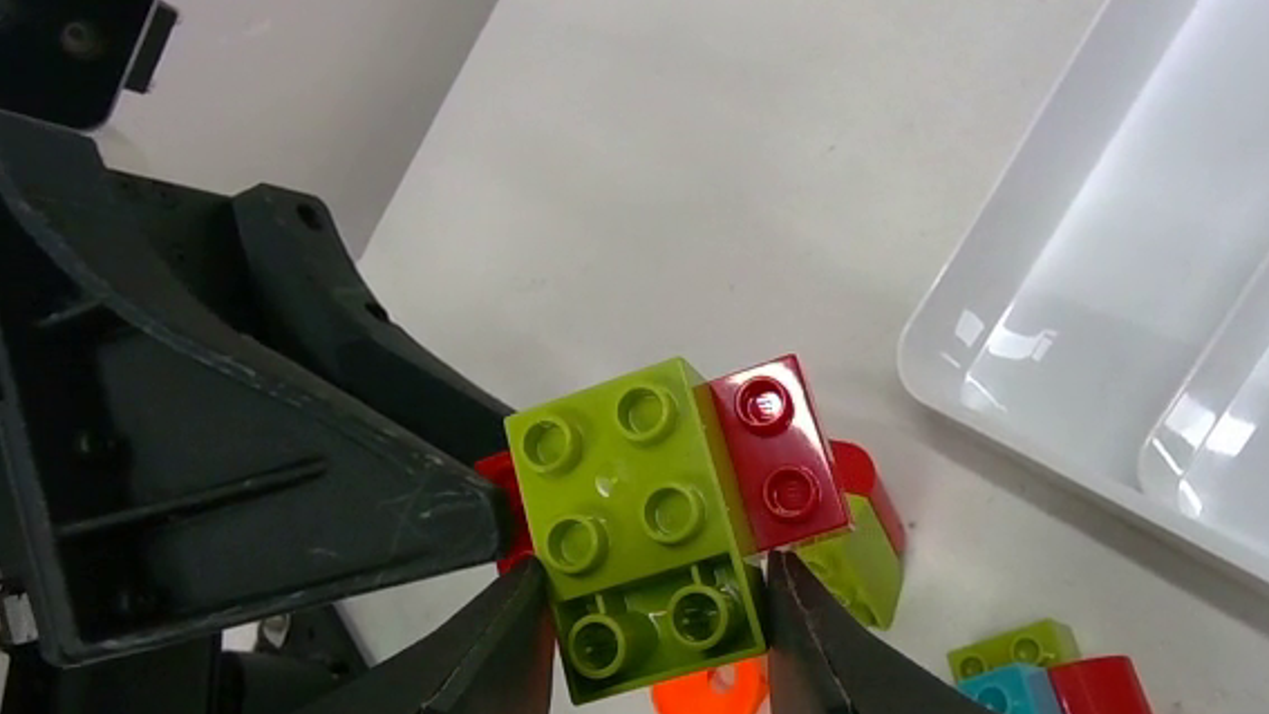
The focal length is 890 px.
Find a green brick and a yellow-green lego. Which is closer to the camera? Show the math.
Green brick: pixel (1044, 643), depth ≈ 23.5 cm
Yellow-green lego: pixel (623, 462), depth ≈ 13.6 cm
Comparison: 13.6 < 23.5
Answer: yellow-green lego
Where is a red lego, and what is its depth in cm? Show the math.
Position in the image: (791, 491)
Endpoints: (750, 367), (804, 540)
Size in pixels = √((804 − 750)² + (540 − 367)²) = 181 px
Real size ≈ 3.0 cm
Depth = focal length × real size / size in pixels = 890 × 3.0 / 181 = 14.8 cm
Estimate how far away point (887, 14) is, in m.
0.357
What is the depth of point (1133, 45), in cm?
26.3
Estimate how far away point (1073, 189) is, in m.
0.277
